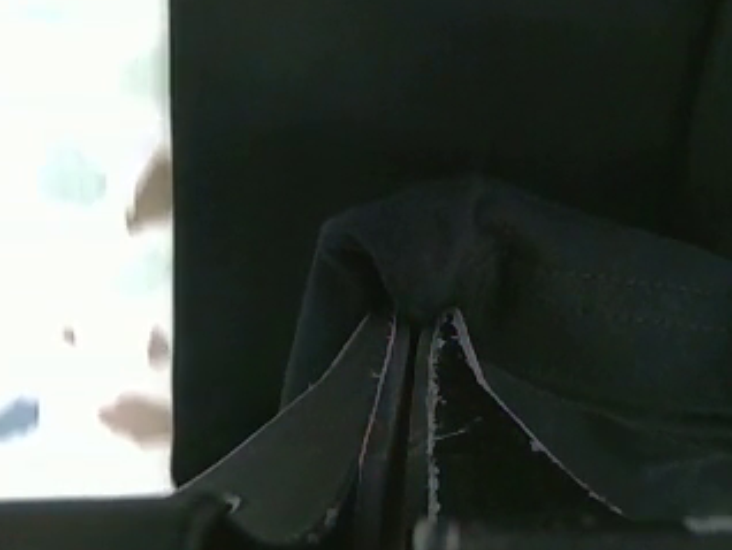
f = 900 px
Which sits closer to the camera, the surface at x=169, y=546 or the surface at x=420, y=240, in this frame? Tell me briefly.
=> The surface at x=169, y=546, I think.
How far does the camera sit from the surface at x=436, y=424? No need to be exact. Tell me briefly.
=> Depth: 0.10 m.
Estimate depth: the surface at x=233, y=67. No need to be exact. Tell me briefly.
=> Roughly 0.19 m.
